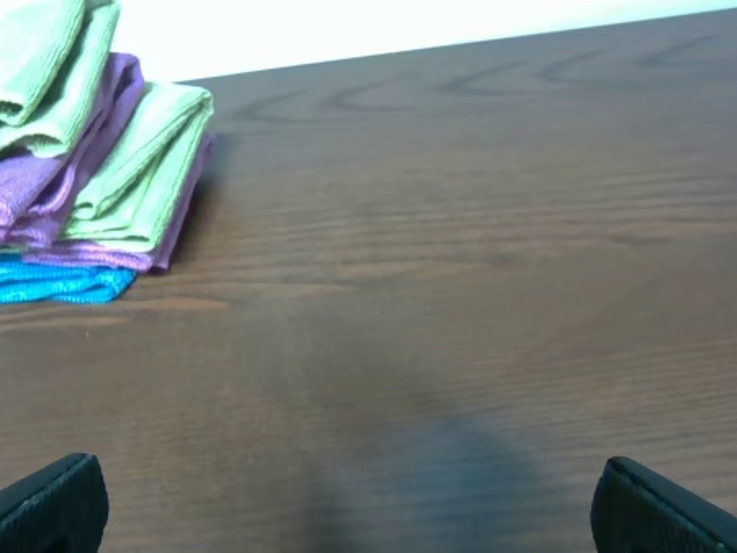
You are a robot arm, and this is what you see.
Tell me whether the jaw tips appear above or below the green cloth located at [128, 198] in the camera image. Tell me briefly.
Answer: In the camera image, the jaw tips are below the green cloth located at [128, 198].
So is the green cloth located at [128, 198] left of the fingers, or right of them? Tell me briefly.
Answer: The answer is left.
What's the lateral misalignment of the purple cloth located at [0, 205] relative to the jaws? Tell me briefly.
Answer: Looks like 6.8 inches left.
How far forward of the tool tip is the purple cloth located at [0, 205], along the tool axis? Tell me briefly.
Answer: 7.4 inches.
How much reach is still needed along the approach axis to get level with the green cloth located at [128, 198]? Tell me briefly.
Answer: Approximately 9.4 inches.
